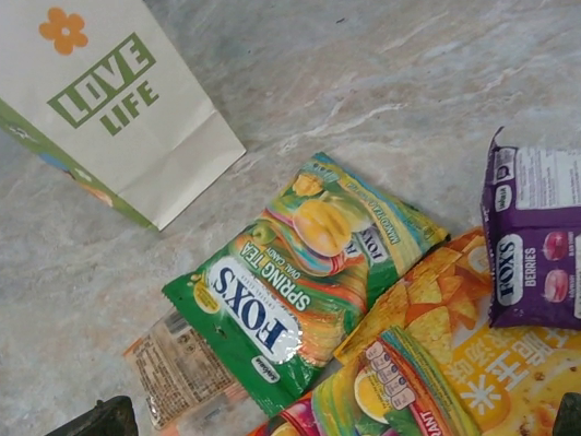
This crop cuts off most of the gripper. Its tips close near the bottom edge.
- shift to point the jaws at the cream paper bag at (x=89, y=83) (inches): left by 6.7; up by 2.2
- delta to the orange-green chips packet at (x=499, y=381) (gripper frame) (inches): right by 3.1; down by 3.0; forward by 3.9
